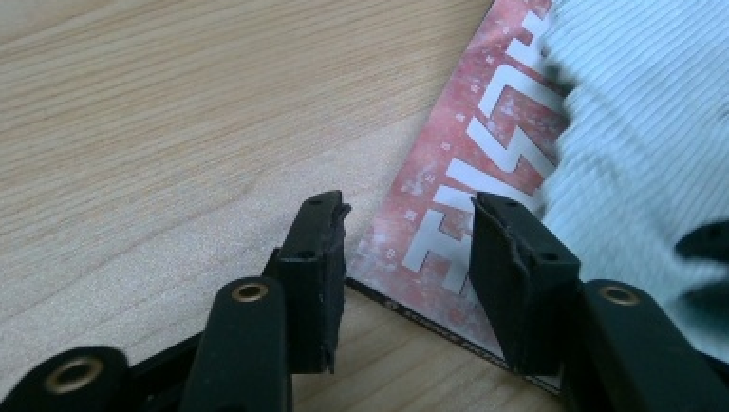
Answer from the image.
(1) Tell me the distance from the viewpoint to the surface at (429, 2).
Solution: 6.6 inches.
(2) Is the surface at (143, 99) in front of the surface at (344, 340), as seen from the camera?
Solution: Nope.
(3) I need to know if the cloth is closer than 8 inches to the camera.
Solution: Yep.
